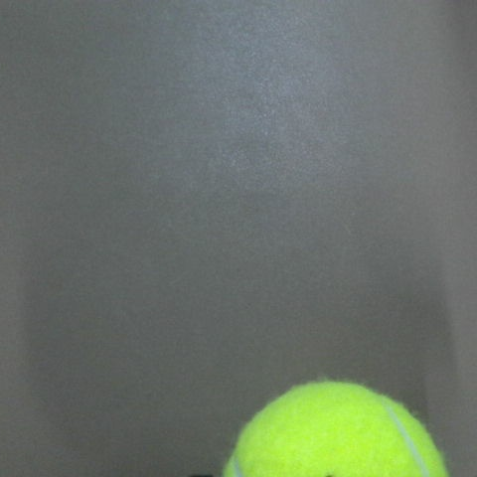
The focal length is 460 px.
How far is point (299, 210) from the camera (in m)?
0.187
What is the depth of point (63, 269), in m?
0.172
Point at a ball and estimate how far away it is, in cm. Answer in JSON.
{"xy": [327, 427], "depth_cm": 12.2}
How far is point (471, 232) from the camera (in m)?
0.196
